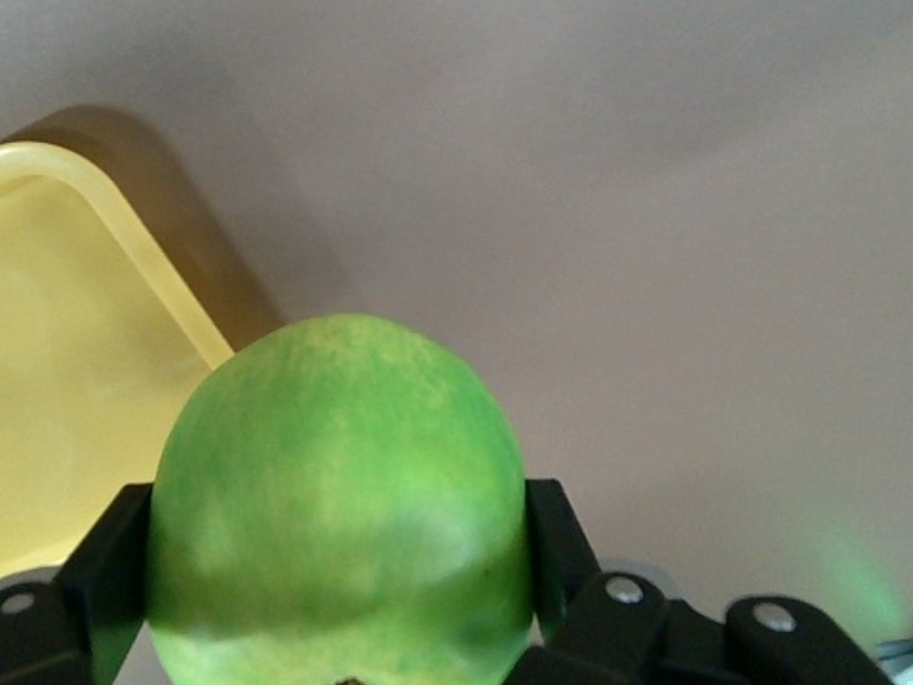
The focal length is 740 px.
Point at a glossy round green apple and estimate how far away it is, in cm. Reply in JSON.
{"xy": [337, 510], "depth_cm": 12.1}
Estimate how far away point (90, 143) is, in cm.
31.9
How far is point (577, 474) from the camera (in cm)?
42.9
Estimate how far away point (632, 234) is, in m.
0.35
